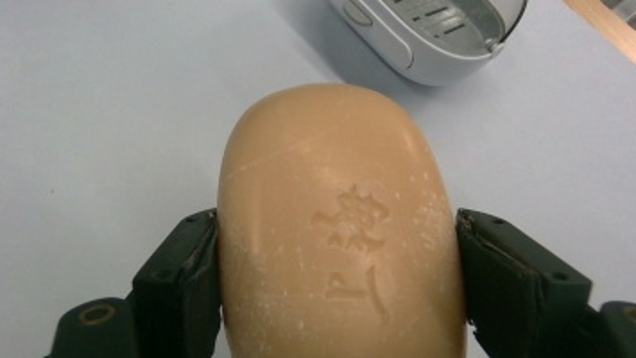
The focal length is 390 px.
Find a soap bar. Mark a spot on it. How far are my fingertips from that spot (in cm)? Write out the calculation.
Where the fingertips would meet: at (338, 237), depth ~ 11.2 cm
Soap bar: at (343, 292), depth ~ 7.5 cm
Forward = object depth - fingertip depth = 7.5 - 11.2 = -3.7 cm
Right of the fingertips ~ -0.2 cm
Down from the fingertips ~ 0.9 cm
Distance = sqrt(forward**2 + right**2 + down**2) = sqrt((-3.7)**2 + (-0.2)**2 + 0.9**2) = 3.8 cm
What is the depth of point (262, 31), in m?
0.26
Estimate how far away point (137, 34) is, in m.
0.25
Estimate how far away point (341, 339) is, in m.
0.07
